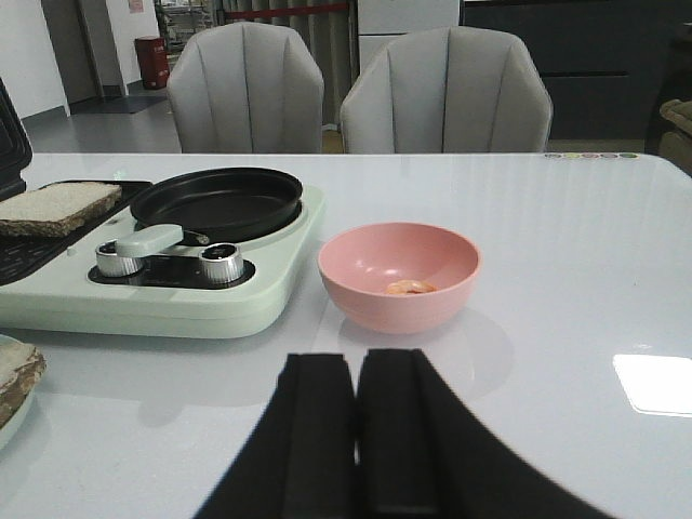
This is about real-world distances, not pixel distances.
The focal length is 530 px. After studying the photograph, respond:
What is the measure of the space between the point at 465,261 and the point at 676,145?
1.317 m

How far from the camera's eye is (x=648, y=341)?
0.413m

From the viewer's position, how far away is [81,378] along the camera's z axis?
0.401 meters

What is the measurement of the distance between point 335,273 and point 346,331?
4.9 centimetres

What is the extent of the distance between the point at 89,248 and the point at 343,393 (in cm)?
43.3

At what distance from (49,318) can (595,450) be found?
1.288 feet

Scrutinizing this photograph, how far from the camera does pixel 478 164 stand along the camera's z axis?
82.1 centimetres

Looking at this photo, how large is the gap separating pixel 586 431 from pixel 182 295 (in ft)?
0.935

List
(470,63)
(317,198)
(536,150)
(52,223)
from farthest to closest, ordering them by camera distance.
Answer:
(470,63), (536,150), (317,198), (52,223)

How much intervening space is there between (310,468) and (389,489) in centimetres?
1.2

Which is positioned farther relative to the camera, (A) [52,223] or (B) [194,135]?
(B) [194,135]

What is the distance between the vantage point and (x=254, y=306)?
15.24 inches

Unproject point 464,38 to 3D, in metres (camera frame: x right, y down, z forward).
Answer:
(0.289, -0.497, 1.276)

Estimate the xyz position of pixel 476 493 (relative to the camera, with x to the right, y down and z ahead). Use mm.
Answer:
(17, 32, 70)

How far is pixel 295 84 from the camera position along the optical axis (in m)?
1.699

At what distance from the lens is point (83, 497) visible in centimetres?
30.6

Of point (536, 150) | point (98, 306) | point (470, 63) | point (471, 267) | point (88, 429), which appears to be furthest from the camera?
point (470, 63)

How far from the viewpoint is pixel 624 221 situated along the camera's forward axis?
0.613m

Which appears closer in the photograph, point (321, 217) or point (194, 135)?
point (321, 217)

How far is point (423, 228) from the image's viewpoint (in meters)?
0.484

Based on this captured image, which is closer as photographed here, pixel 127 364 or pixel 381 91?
pixel 127 364

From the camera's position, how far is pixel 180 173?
0.848 metres

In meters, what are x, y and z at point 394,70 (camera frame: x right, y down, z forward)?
(0.123, -0.427, 1.292)
